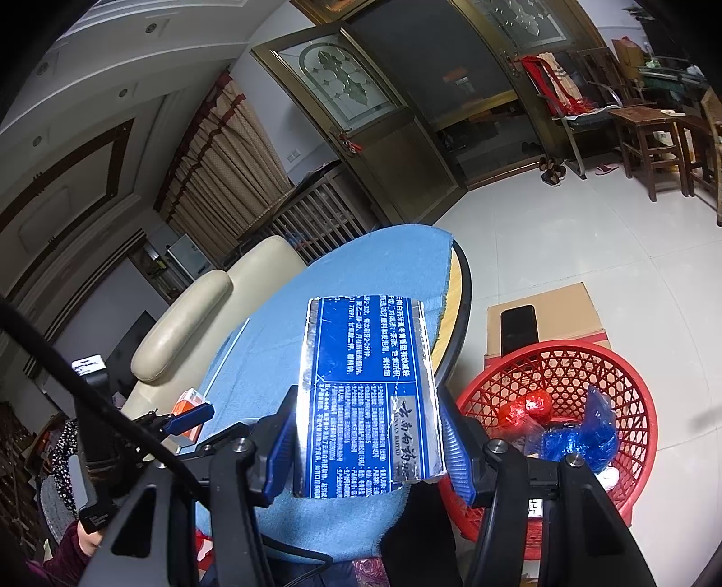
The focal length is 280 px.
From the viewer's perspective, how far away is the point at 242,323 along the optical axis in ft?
3.376

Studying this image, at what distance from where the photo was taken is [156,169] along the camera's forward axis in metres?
2.959

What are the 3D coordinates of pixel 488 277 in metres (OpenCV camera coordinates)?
(0.667, -0.216, 1.376)

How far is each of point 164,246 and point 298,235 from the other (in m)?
3.253

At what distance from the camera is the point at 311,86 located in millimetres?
1523

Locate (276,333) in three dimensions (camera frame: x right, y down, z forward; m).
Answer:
(-0.245, 0.042, 0.739)

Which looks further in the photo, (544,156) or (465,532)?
(544,156)

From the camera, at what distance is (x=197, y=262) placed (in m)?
4.103

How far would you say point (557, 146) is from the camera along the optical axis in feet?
5.501

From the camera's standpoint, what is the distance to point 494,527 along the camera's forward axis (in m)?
0.045

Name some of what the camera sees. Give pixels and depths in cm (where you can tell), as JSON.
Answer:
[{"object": "basket", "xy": [632, 384]}, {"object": "cardboard box", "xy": [569, 307], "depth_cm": 43.1}, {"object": "black phone", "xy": [519, 330], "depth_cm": 47.0}, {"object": "black cable", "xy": [90, 398]}, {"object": "flattened blue toothpaste box", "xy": [361, 361], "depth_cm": 10.9}]

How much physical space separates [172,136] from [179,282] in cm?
254.4

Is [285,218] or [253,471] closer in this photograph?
[253,471]

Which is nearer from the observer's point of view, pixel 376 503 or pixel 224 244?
pixel 376 503

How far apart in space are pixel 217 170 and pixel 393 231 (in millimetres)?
3564

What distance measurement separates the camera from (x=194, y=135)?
2.643 meters

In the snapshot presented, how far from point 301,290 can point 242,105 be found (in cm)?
298.3

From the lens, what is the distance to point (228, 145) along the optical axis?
106.38 inches
